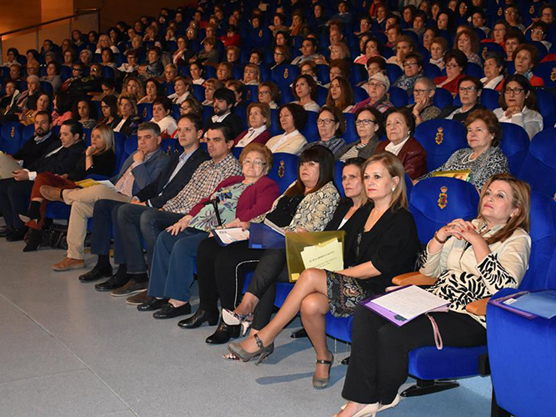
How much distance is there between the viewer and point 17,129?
731 cm

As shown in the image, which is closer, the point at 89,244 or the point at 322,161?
the point at 322,161

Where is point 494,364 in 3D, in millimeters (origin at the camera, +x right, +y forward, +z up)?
(705, 2292, -506)

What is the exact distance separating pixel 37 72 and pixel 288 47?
4.72m

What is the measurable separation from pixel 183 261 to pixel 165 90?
4.25 metres

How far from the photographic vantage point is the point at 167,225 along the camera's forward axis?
170 inches

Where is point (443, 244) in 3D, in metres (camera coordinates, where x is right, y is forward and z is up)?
(0.68, 2.87, -0.15)

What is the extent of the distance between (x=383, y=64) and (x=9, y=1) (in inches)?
441

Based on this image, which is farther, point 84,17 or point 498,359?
point 84,17

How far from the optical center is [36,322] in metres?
3.74

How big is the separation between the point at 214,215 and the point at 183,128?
88 cm

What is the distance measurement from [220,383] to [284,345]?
1.95ft

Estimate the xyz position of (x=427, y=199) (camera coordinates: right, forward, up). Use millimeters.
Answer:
(669, 3157, 39)

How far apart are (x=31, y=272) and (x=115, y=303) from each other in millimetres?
986

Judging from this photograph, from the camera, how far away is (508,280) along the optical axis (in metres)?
2.50

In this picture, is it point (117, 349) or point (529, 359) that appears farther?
point (117, 349)

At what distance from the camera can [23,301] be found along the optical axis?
4.13 meters

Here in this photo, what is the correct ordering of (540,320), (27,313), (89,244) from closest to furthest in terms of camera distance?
1. (540,320)
2. (27,313)
3. (89,244)

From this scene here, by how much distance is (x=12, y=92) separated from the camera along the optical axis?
9.59 metres

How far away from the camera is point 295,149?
4.93 meters

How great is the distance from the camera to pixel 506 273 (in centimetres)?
252

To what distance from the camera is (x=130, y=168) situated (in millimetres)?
5212

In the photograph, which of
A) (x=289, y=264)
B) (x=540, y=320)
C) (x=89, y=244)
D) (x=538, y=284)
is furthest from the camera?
(x=89, y=244)
